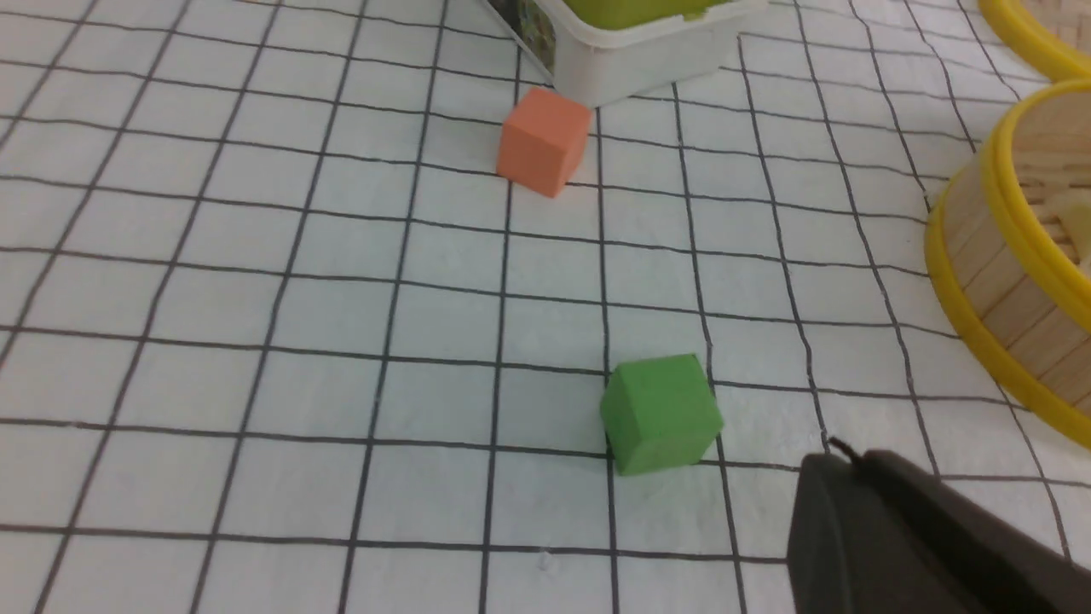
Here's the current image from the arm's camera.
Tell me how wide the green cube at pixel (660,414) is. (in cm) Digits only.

4.7

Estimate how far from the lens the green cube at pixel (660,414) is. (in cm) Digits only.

29.0

